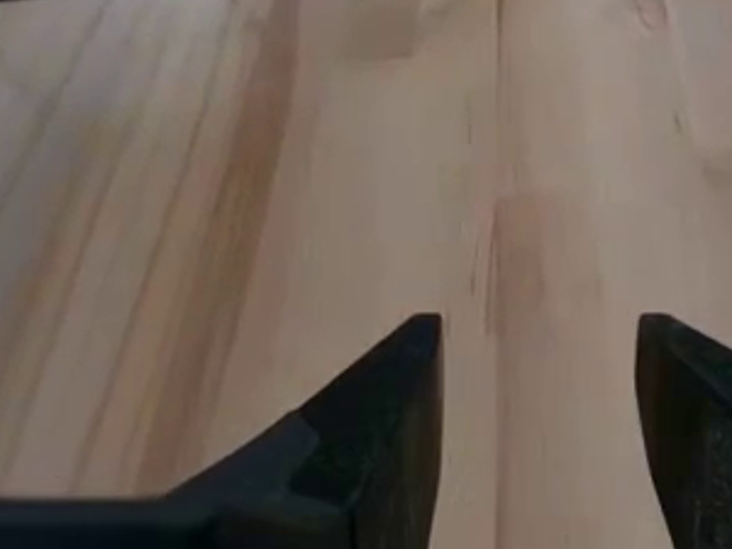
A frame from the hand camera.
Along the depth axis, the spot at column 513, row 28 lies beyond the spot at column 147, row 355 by 3 inches.
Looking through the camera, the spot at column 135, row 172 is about 17 inches away.
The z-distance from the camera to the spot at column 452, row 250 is 14 inches.
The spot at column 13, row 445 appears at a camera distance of 13 inches.
